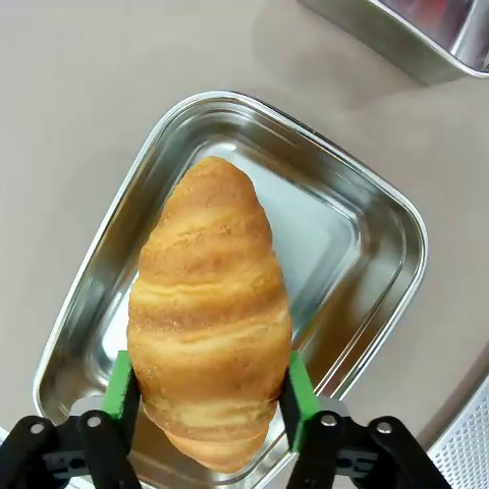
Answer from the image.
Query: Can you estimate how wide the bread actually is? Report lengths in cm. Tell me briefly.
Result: About 5.4 centimetres.
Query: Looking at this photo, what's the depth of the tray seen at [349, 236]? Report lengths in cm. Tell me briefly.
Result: 18.8 centimetres from the camera.
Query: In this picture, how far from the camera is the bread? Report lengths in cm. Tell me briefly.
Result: About 11.1 centimetres from the camera.
